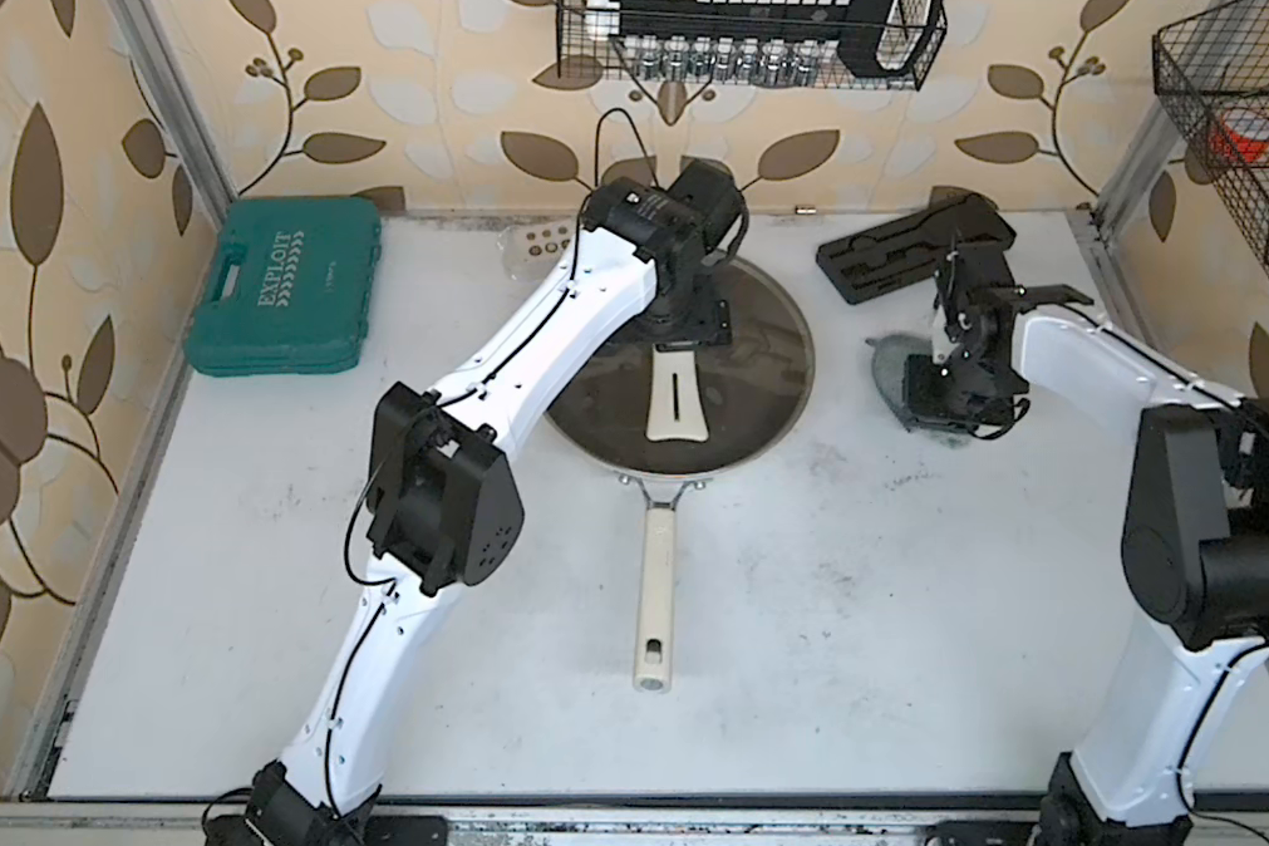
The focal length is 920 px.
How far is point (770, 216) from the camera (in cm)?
123.2
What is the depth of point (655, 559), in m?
0.819
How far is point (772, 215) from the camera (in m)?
1.235
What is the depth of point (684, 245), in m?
0.677
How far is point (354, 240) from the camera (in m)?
1.167
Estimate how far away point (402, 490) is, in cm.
60.5
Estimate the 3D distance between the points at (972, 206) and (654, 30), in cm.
57.4
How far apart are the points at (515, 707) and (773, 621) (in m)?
0.256
